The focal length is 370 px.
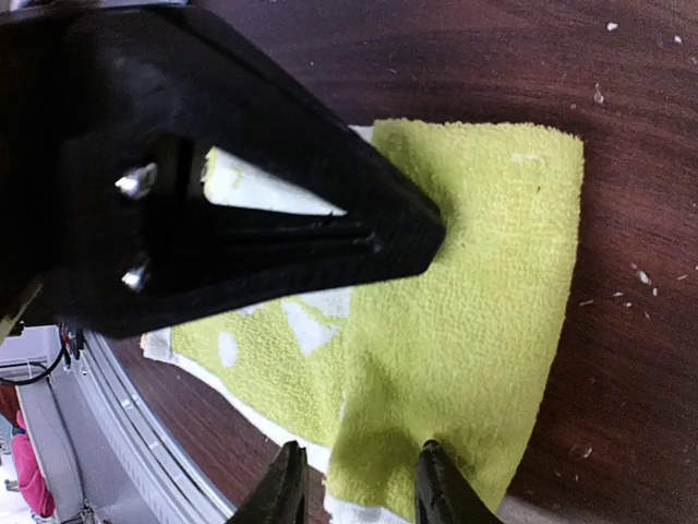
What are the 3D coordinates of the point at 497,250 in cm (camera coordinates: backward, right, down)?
(-8.0, 3.3, -0.2)

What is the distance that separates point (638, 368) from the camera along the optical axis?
0.257ft

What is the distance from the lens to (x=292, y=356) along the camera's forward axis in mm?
130

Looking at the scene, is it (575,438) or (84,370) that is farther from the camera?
(84,370)

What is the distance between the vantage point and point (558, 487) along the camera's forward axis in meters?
0.09

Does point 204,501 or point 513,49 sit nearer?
point 513,49

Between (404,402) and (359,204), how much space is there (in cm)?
5.9

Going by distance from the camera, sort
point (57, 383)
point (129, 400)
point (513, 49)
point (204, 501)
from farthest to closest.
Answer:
point (57, 383)
point (129, 400)
point (204, 501)
point (513, 49)

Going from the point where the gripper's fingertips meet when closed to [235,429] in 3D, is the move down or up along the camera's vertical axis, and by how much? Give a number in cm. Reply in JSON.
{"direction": "down", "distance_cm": 3.6}

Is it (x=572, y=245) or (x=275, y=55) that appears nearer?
(x=572, y=245)

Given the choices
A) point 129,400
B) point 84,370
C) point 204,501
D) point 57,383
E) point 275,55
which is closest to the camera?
point 275,55

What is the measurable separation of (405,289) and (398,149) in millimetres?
37

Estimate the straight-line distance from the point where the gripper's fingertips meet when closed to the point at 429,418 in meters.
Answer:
0.02

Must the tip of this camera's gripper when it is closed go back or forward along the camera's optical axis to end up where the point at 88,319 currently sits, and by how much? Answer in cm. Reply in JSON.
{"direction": "back", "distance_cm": 2.9}

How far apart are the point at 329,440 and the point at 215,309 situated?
72mm

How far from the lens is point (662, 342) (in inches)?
2.93

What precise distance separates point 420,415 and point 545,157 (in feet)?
0.24

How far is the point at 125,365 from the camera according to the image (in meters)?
0.27

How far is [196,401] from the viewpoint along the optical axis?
199 millimetres

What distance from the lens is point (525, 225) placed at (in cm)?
7.6

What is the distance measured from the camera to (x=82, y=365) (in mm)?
358

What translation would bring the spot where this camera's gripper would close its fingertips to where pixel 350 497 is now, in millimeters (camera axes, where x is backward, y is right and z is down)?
(-1, -3, 15)

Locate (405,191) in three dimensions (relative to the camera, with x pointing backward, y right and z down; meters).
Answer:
(-0.070, 0.010, -0.013)

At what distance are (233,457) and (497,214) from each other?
0.615 feet

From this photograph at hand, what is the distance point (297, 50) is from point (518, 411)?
0.535ft

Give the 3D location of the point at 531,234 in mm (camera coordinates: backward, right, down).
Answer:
(-76, 39, -6)

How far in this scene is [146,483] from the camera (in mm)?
260
